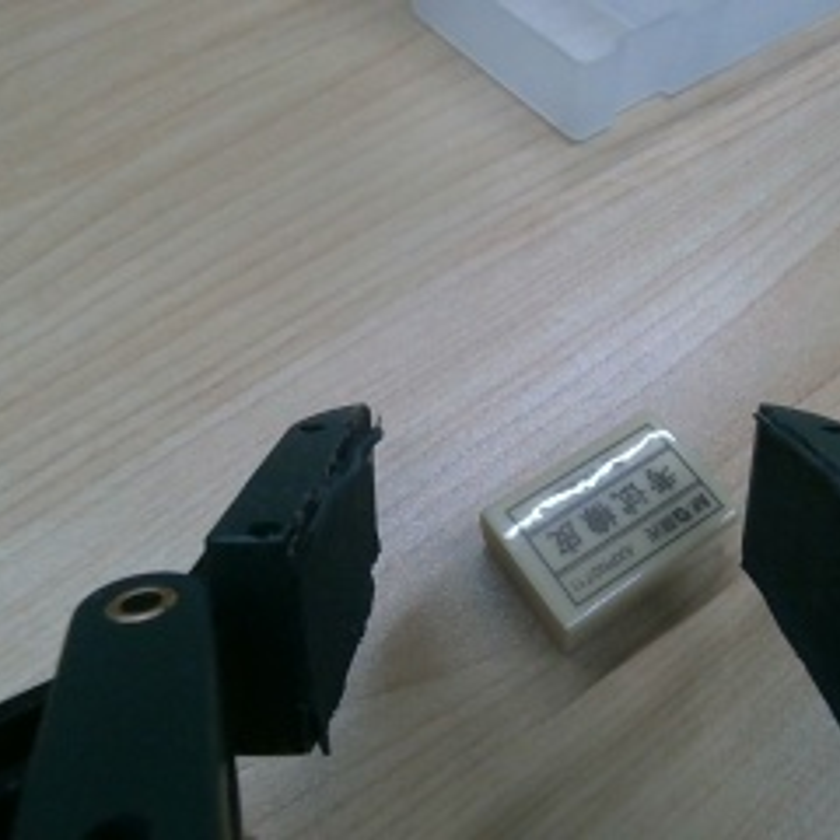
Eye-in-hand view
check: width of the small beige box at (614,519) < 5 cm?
yes

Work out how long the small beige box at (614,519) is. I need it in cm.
The longest side of the small beige box at (614,519) is approximately 3.3 cm.

